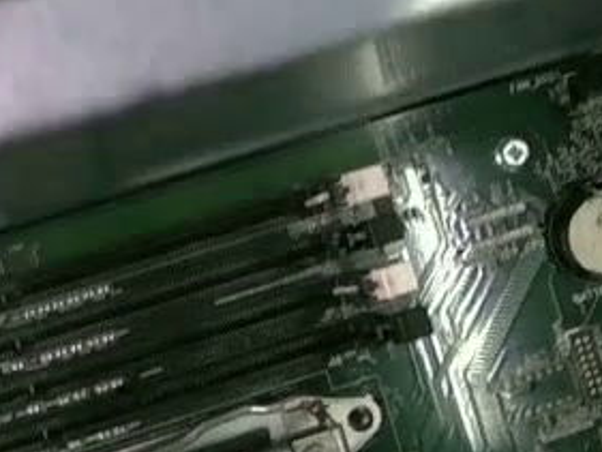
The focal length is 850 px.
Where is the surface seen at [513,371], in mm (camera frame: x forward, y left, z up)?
(201, -48, -33)

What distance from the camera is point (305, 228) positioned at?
19.0 cm

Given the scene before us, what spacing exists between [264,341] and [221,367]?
11 millimetres

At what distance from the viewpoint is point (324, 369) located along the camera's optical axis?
192 mm

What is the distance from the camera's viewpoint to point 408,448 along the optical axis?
19.5cm

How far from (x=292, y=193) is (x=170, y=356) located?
0.147ft

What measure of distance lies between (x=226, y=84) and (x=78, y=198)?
141 mm

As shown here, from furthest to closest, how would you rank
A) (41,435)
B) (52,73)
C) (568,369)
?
(568,369), (41,435), (52,73)

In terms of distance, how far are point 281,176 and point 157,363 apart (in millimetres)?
49

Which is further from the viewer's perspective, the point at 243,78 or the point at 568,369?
the point at 568,369

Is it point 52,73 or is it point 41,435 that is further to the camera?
point 41,435

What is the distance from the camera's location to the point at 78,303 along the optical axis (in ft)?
0.59

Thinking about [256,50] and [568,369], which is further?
[568,369]

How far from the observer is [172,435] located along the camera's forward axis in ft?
0.60

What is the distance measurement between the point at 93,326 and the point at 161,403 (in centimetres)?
2.3

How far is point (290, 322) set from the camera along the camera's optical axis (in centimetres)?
18.9

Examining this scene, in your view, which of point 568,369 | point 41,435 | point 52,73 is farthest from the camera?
point 568,369

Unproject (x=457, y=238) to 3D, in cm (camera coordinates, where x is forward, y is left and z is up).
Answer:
(20.0, -3.5, -0.3)

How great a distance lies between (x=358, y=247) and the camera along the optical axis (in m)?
0.18

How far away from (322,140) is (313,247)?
2.4cm

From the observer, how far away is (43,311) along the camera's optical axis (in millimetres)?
179

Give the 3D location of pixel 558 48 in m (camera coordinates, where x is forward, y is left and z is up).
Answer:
(0.195, -0.055, 0.039)

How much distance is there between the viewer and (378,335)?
18.5 cm
